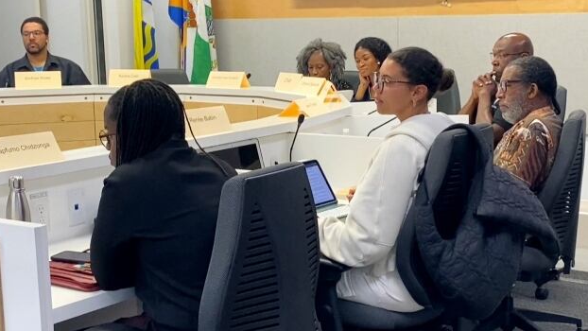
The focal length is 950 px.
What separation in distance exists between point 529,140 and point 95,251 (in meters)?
1.66

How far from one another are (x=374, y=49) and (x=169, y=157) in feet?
10.3

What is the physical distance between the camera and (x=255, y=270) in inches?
77.9

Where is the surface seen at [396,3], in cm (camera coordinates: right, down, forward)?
(66, -104, 609)

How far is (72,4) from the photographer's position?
7.22m

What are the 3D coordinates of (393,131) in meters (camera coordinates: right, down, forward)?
(0.27, -0.09, 2.54)

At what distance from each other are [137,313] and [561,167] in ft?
4.89

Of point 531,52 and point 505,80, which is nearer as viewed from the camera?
point 505,80

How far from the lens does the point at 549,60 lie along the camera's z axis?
5.49 metres

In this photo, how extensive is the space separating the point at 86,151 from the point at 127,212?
0.84 m

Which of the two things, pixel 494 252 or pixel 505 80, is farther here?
pixel 505 80

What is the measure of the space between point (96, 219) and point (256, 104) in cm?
269

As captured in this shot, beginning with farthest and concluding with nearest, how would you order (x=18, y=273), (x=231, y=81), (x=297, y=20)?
1. (x=297, y=20)
2. (x=231, y=81)
3. (x=18, y=273)

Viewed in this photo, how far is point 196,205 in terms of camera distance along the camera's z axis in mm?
2054

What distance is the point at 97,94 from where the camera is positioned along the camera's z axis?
5.38m

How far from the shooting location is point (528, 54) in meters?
4.22

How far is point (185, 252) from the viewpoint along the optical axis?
6.71 feet

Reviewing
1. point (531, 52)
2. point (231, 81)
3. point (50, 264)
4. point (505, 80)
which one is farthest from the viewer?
point (231, 81)

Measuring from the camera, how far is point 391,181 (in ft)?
8.06

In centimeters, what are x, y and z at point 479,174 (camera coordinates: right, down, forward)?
(50, 2, 251)

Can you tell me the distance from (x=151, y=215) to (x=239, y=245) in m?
0.23

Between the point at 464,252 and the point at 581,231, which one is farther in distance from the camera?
the point at 581,231

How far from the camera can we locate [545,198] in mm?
3165
